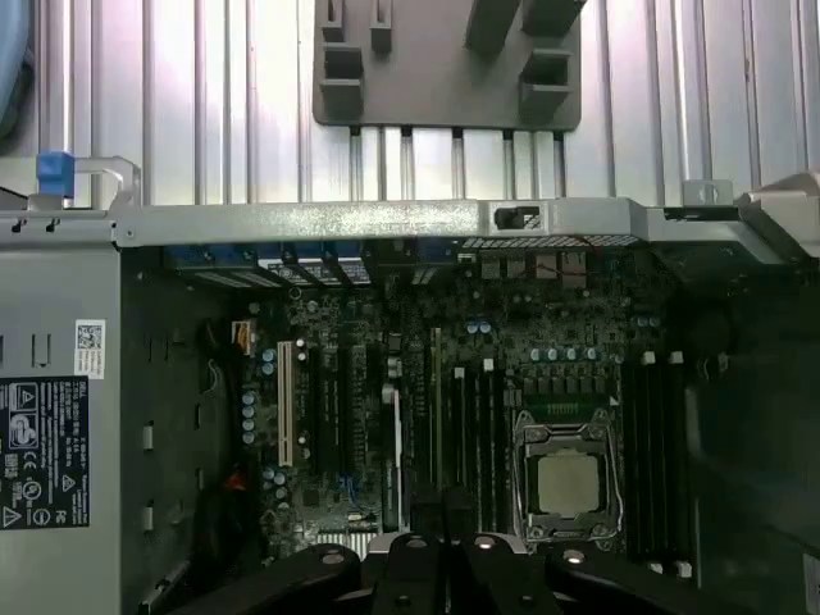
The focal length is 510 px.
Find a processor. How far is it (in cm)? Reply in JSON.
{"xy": [572, 482], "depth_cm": 35.8}
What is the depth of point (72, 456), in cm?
21.5
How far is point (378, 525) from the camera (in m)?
0.36
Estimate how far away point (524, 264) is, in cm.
35.6
